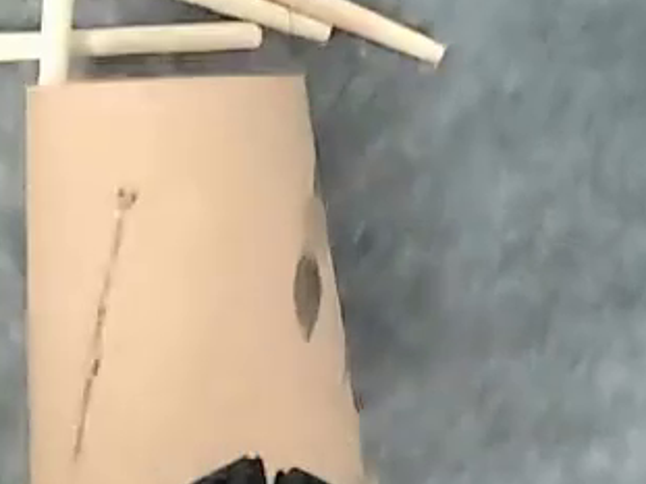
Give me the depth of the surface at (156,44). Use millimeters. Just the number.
209
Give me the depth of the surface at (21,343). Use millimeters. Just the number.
229
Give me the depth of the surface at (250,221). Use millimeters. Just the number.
167
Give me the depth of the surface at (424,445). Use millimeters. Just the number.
240
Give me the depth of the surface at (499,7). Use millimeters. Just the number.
212
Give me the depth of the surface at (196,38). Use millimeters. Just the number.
208
